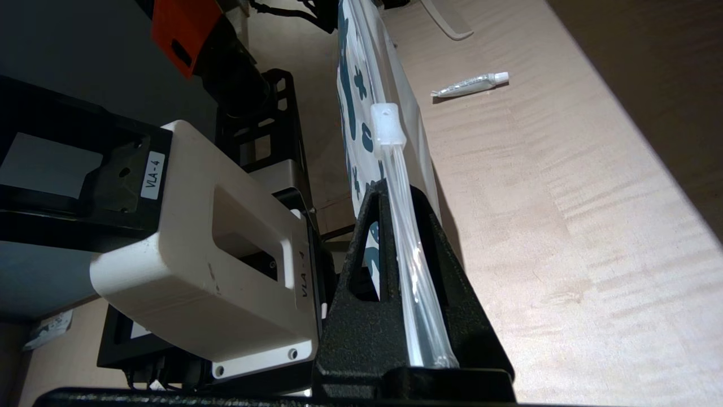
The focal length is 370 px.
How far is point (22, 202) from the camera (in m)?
0.195
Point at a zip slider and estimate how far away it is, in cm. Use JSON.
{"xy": [385, 126], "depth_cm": 11.1}
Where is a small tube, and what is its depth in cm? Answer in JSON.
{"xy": [472, 84], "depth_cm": 34.9}
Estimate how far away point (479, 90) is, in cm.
35.3
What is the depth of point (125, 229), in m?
0.224
